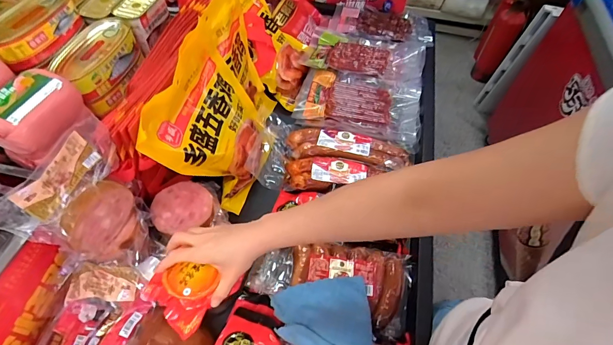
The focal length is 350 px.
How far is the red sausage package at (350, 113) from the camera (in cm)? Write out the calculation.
Endpoints: (298, 92), (420, 124)
Real span ≈ 27.8 cm
Span in pixels = √((420 − 298)² + (124 − 92)²) = 126 px
Depth = focal length × real span ÷ span in pixels = 350 × 27.8 ÷ 126 = 77.2 cm
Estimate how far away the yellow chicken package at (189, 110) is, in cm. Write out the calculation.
Endpoints: (142, 108), (252, 183)
Real span ≈ 22.5 cm
Span in pixels = √((252 − 142)² + (183 − 108)²) = 133 px
Depth = focal length × real span ÷ span in pixels = 350 × 22.5 ÷ 133 = 59.2 cm
